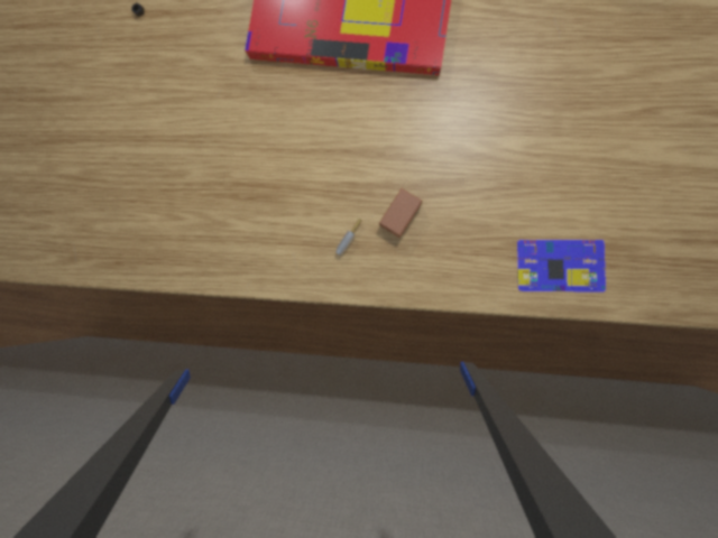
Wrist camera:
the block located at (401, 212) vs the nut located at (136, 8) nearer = The block
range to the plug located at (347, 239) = 407 mm
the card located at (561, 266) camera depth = 390 mm
